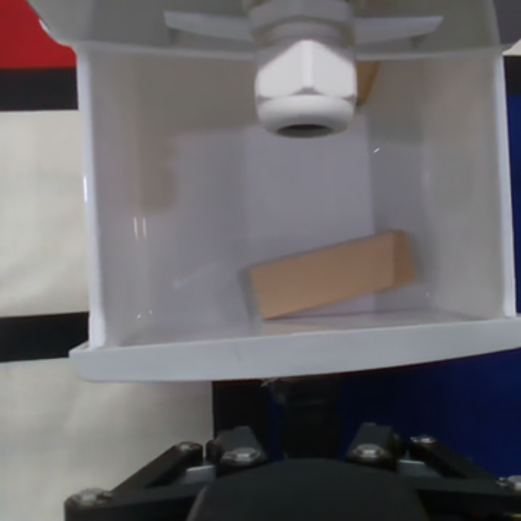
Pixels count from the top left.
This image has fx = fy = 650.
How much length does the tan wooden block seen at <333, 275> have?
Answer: 8.1 centimeters
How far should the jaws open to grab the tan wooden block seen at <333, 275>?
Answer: 2.7 centimeters
